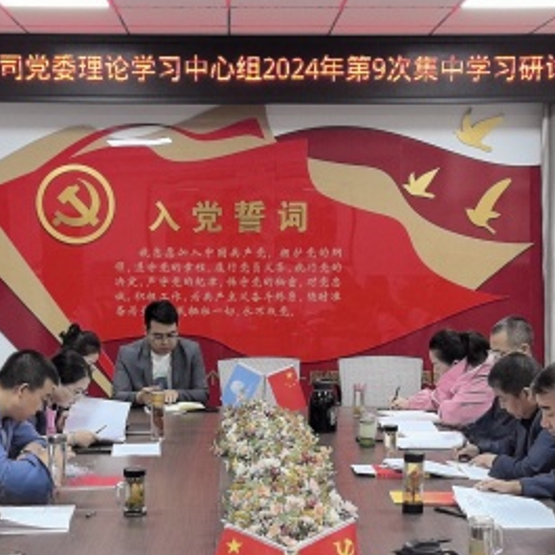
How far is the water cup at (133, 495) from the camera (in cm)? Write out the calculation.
Edge pixels: (134, 467), (133, 517)
Real size ≈ 16.5 cm
Apparent size = √((134 − 133)² + (517 − 467)²) = 50 px
Focal length ≈ 1140 px
Distance = focal length × real size / apparent size = 1140 × 16.5 / 50 = 376.2 cm
